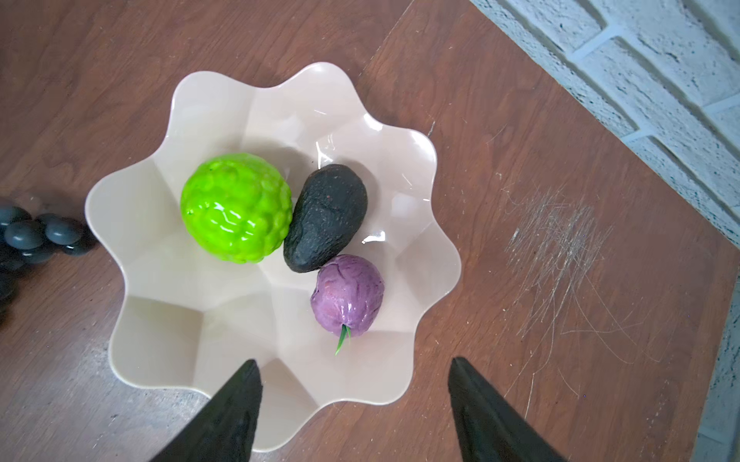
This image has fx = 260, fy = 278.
Question: A tight bounding box around the lime-green ball must grow to also include the purple fruit at column 348, row 294. Which side edge has to be pushed outward, the right or left one?
(1) right
(2) left
Answer: (1) right

Question: Which side edge of the image does the purple fruit at column 348, row 294 fail to be nearer to than the lime-green ball, left or right?
(1) right
(2) left
Answer: (2) left

Question: Printing this photo line by line beginning at the top, would the purple fruit at column 348, row 294 start printing later than the black avocado?
(1) no
(2) yes
Answer: (2) yes

